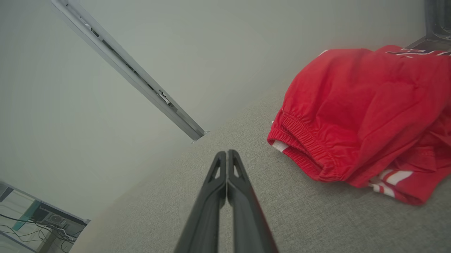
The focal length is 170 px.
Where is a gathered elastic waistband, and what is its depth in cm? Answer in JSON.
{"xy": [302, 141], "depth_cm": 19.9}
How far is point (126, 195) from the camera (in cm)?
54.2
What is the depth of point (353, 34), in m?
0.60
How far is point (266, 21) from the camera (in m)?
0.57
